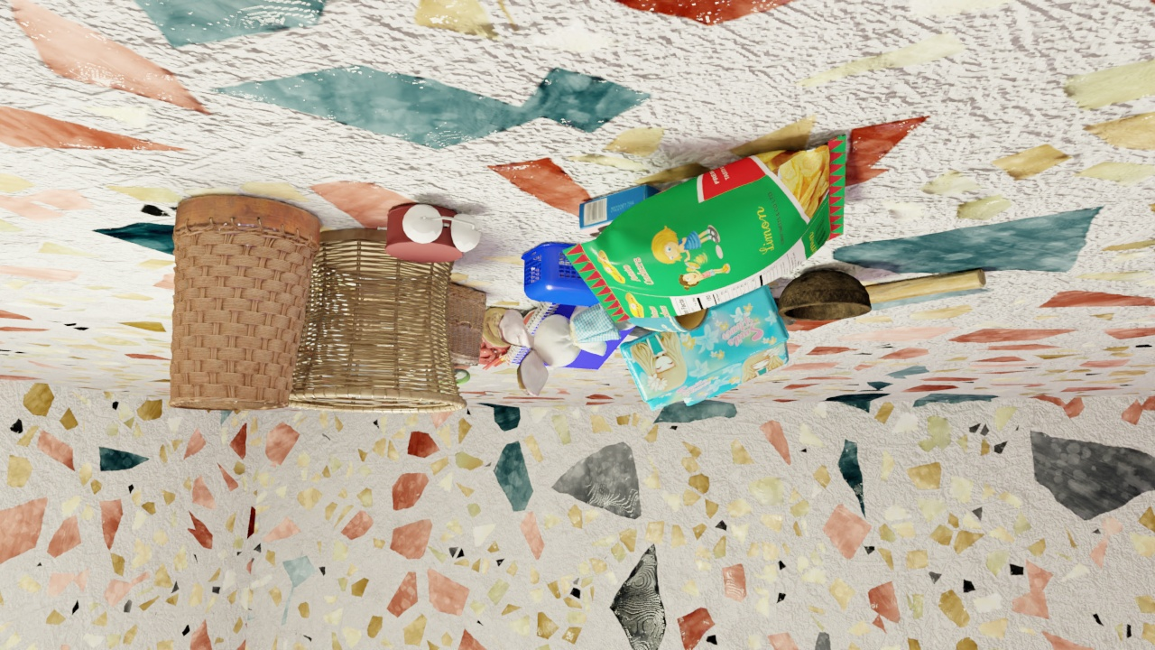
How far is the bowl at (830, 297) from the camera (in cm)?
112.1
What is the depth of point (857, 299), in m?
1.19
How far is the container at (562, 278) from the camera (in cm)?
104.9
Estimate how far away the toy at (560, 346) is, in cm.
122.5
